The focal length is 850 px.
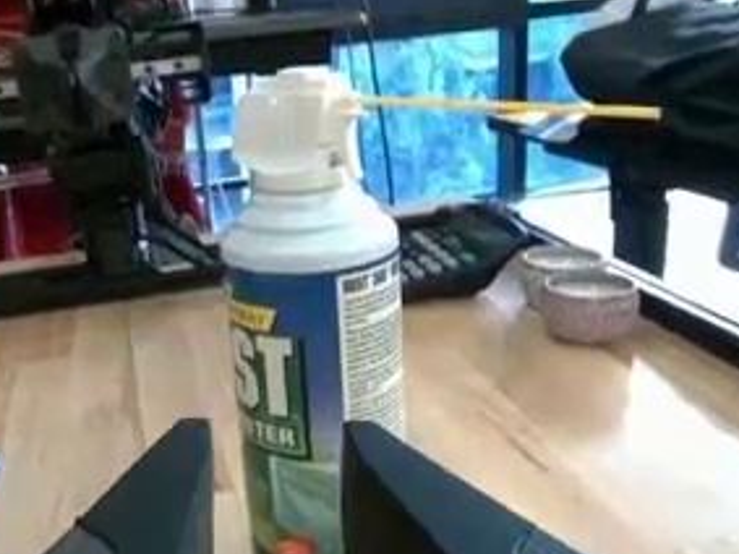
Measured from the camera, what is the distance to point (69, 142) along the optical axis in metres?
0.67

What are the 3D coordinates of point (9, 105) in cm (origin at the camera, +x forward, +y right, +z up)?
(55.0, -24.5, 11.8)

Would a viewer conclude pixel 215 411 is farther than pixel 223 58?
No

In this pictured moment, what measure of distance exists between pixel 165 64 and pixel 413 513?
54.2cm

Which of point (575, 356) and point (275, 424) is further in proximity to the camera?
point (575, 356)

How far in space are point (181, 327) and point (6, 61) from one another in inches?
9.48

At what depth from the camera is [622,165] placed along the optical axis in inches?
52.58

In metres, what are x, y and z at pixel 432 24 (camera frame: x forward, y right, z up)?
(3.670, 0.241, 1.044)

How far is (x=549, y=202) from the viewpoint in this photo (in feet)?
12.34

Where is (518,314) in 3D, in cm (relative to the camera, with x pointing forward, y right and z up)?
(66.3, 10.7, -2.9)

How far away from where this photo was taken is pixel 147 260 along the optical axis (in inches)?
29.69

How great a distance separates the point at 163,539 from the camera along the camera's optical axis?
0.228ft

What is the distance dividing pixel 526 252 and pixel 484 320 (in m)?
0.08

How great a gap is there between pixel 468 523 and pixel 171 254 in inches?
28.39

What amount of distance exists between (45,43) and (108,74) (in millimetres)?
47

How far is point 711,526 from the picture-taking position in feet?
1.35

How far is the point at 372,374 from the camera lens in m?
0.31

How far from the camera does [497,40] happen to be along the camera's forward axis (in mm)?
3779

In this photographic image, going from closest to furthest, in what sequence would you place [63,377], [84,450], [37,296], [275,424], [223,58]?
[275,424] → [84,450] → [63,377] → [37,296] → [223,58]

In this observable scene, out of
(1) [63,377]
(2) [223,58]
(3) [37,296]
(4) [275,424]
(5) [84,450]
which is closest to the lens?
(4) [275,424]

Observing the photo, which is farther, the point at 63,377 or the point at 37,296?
the point at 37,296

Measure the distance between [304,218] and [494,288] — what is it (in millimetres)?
442

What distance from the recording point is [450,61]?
3.74 metres
